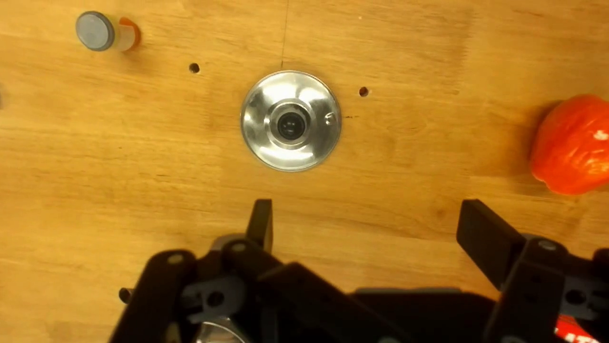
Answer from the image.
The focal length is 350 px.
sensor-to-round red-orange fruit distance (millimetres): 282
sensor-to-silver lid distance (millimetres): 308
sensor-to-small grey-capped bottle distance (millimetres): 273
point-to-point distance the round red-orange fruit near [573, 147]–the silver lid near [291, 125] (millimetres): 232
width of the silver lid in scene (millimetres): 93
